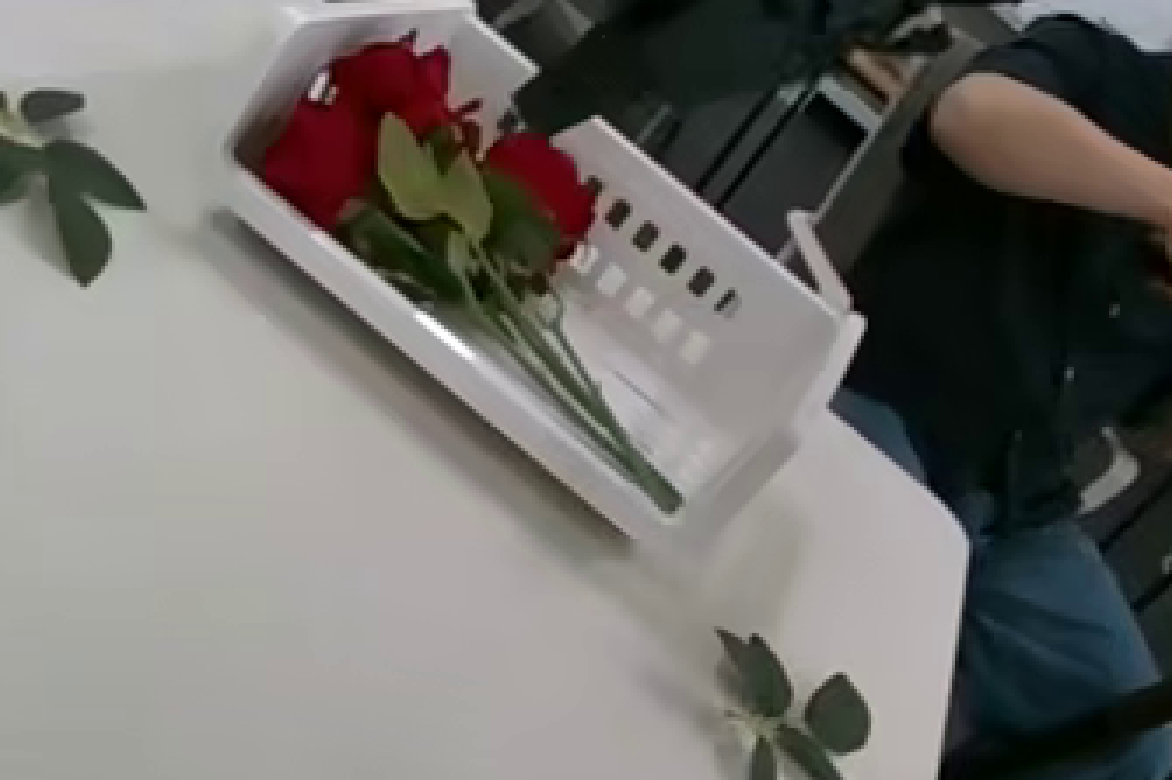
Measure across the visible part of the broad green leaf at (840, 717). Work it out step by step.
Physical size ≈ 4.0 cm
Edges: (815, 692), (867, 744)
Size in the image = √((867 - 815)² + (744 - 692)²) = 74 px
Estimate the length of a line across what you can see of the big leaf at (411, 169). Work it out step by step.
Physical size ≈ 5.2 cm
Edges: (411, 131), (411, 222)
Size in the image = 222 - 131 = 91 px
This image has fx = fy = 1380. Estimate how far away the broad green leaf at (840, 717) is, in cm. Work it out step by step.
Distance from the camera = focal length × physical size / size in the image = 1380 × 4.0 / 74 = 74.6 cm
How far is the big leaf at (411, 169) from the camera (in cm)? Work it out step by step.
Distance from the camera = focal length × physical size / size in the image = 1380 × 5.2 / 91 = 78.9 cm
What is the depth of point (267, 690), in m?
0.533
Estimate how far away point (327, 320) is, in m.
0.765
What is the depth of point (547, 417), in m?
0.745
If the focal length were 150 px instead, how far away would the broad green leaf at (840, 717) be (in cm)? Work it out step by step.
Distance from the camera = focal length × physical size / size in the image = 150 × 4.0 / 74 = 8.1 cm
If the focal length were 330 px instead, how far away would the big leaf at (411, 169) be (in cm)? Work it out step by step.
Distance from the camera = focal length × physical size / size in the image = 330 × 5.2 / 91 = 18.9 cm
